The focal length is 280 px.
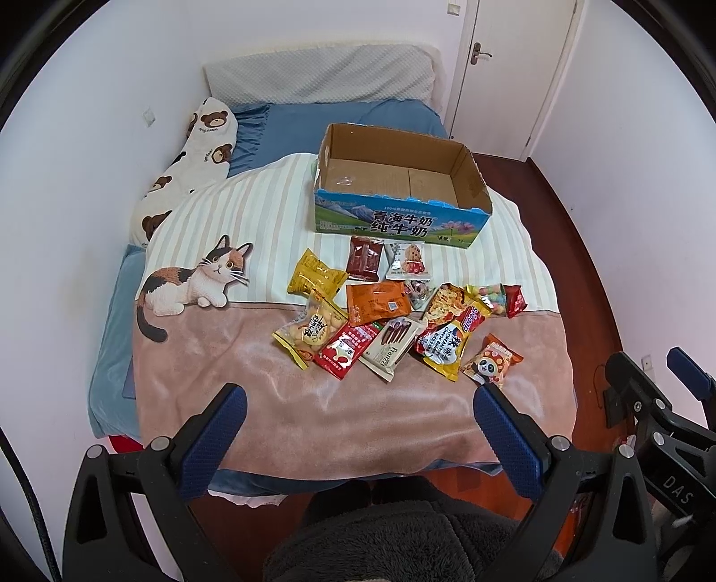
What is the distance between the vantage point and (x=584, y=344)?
124.6 centimetres

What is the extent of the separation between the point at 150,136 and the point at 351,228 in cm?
123.7

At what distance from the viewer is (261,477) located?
358mm

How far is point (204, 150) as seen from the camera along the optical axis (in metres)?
1.113

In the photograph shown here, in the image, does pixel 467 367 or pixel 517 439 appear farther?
pixel 467 367

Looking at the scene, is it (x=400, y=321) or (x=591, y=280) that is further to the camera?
(x=591, y=280)

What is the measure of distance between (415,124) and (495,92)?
2.923ft

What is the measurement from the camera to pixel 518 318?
50.1cm

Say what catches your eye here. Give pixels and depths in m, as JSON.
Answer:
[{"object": "calico cat", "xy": [193, 282], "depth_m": 0.472}, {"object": "red packet", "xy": [345, 352], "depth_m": 0.460}, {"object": "bear-print bolster", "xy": [188, 170], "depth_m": 1.041}]

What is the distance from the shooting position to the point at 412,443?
38.6 cm

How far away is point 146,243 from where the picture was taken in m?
0.860

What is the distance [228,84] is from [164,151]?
0.729m

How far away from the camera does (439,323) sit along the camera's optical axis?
0.472 m

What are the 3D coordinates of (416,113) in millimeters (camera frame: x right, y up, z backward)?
(354, 1169, -1384)

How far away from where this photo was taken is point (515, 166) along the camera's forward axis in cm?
193.3

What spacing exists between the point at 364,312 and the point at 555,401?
420mm

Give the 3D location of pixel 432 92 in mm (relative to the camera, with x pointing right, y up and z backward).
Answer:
(510, 1471, -1472)

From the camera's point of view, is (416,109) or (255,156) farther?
(416,109)
